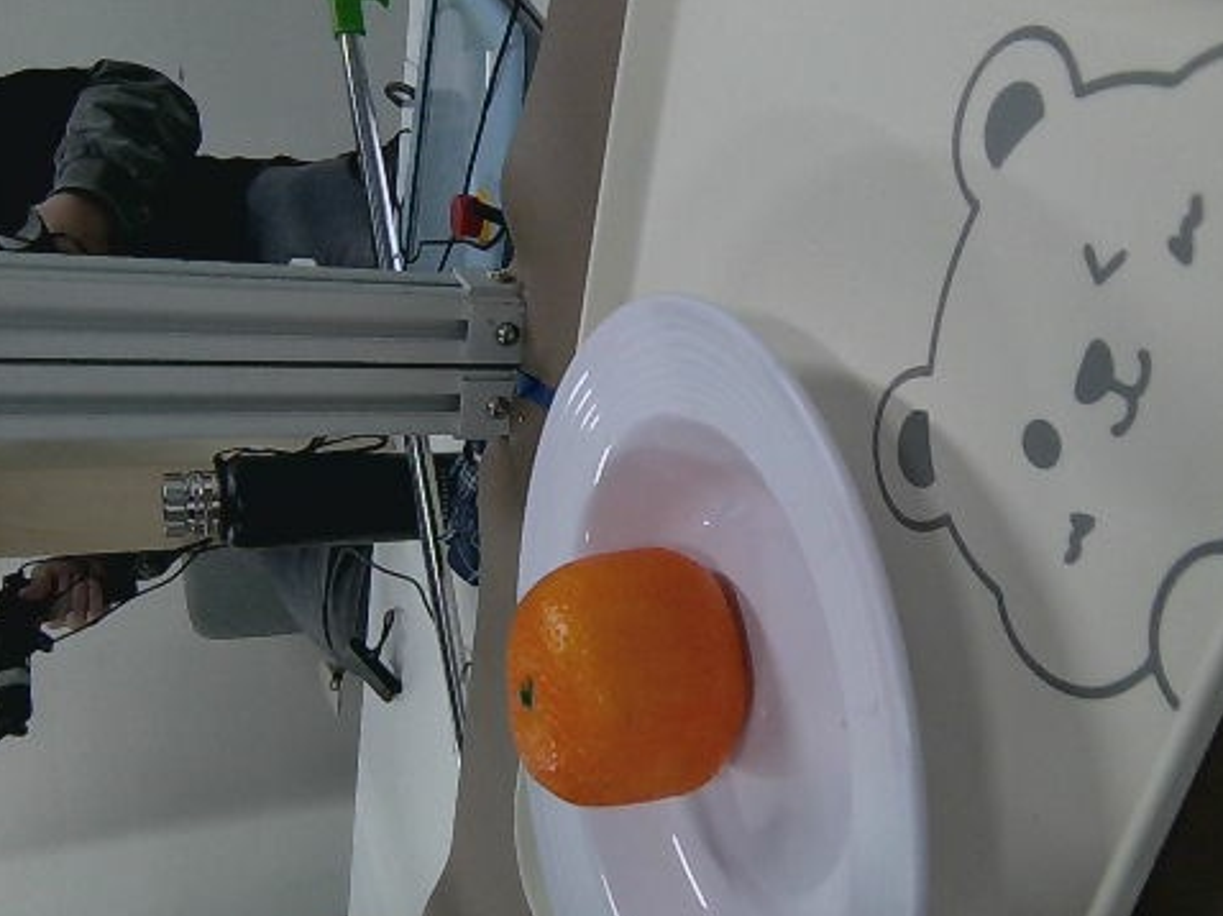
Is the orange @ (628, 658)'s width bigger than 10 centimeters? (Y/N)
N
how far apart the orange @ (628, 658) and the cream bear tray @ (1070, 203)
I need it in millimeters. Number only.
158
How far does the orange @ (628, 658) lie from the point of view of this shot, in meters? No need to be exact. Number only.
0.30
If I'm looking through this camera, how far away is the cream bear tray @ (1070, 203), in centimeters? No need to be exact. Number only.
22
